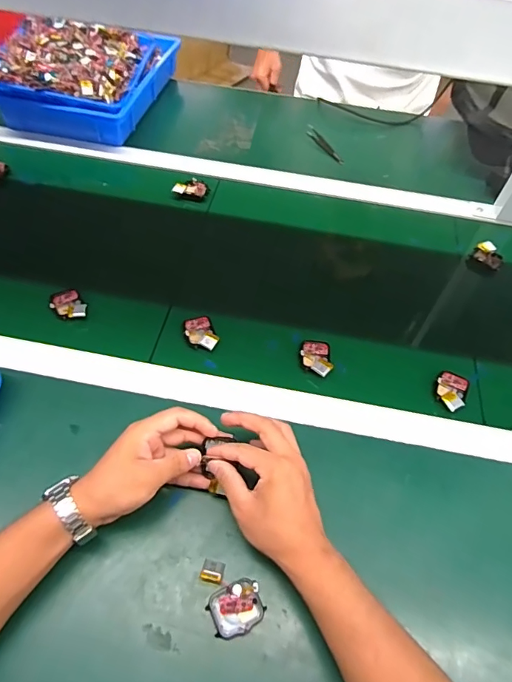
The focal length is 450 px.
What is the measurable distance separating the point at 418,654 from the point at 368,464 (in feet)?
0.593

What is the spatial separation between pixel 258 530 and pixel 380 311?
0.908 m

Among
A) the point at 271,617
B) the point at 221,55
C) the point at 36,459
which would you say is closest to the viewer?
the point at 271,617

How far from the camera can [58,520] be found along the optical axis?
382mm

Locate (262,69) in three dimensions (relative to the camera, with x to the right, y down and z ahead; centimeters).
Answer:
(1.6, -67.3, 111.5)

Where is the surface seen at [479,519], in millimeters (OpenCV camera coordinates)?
(229, 183, 460)

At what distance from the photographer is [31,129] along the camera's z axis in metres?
0.770

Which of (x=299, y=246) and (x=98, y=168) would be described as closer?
(x=98, y=168)

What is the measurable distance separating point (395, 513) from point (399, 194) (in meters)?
0.579

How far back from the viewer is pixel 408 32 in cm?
24.1

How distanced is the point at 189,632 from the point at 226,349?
298 millimetres

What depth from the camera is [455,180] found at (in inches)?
39.59

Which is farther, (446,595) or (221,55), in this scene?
(221,55)

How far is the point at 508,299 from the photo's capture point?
814 mm

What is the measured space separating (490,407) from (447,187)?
55.6cm

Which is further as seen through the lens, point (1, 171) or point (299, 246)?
point (299, 246)

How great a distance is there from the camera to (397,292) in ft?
3.769

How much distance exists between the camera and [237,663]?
379 millimetres

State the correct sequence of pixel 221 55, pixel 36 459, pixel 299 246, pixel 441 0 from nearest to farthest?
pixel 441 0
pixel 36 459
pixel 299 246
pixel 221 55

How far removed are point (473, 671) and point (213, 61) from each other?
2481mm

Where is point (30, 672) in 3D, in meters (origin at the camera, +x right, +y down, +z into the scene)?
(-0.182, 0.267, 0.362)

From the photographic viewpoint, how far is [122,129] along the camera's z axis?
0.771 m

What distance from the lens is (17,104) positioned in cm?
74.2
